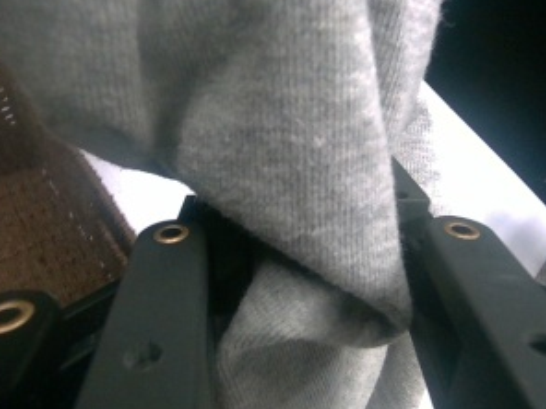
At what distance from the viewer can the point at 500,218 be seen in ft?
1.769

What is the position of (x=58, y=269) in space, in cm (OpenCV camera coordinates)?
(-17.2, 5.2, 32.2)

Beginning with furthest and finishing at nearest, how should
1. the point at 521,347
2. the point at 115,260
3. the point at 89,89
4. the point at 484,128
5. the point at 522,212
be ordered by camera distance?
the point at 484,128 > the point at 522,212 > the point at 115,260 > the point at 89,89 > the point at 521,347

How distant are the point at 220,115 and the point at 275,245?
1.02 inches

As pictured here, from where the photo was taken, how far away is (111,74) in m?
0.073

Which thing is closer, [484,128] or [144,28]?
[144,28]

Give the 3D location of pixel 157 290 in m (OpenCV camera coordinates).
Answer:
(-0.018, 0.014, 0.063)

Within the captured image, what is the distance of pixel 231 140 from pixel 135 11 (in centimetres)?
2.8

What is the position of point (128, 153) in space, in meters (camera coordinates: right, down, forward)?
(-0.031, -0.011, 0.085)

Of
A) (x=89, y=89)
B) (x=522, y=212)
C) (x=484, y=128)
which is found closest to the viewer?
(x=89, y=89)

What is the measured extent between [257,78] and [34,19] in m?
0.040

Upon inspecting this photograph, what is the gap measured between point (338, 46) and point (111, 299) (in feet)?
0.192

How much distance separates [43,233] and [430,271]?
33.6 centimetres

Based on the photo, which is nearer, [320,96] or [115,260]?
[320,96]

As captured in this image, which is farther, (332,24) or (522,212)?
(522,212)

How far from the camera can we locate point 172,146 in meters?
0.080

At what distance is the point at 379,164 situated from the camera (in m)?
0.071

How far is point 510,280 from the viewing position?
6.4 cm

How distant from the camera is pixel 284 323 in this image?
0.078 meters

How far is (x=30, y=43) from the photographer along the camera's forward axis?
70 mm

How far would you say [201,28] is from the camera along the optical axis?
0.068 meters

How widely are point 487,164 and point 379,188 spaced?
591 mm

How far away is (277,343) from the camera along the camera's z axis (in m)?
0.080
